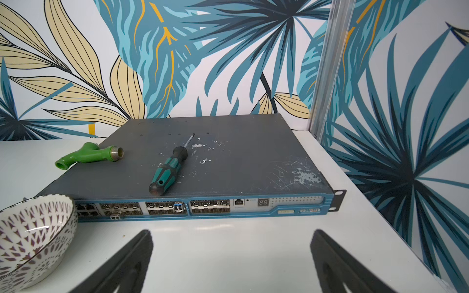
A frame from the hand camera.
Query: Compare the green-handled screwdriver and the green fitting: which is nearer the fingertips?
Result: green-handled screwdriver
